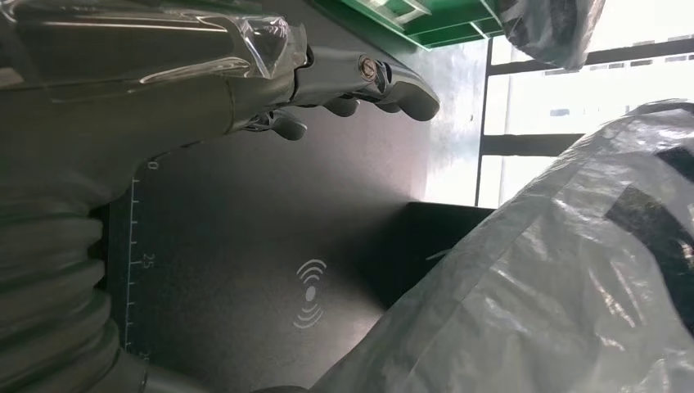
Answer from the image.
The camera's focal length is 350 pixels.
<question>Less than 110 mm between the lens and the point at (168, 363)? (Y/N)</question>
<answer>N</answer>
